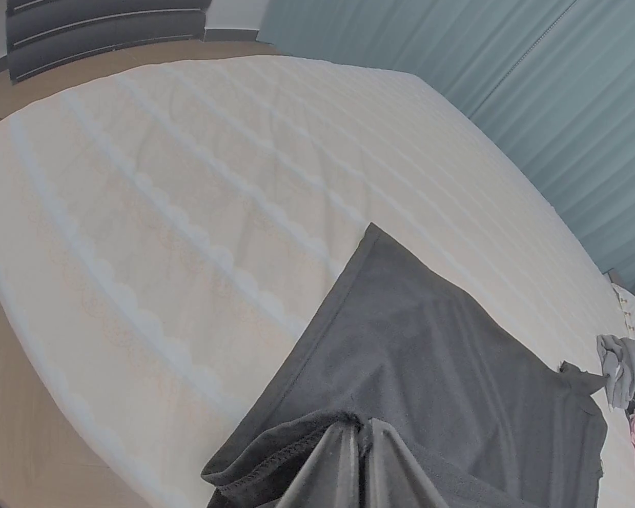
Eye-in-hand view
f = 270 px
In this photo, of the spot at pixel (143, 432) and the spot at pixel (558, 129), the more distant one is the spot at pixel (558, 129).
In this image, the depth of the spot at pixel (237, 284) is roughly 21.4 centimeters.
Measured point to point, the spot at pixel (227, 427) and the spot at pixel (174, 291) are 10.5 centimeters apart.
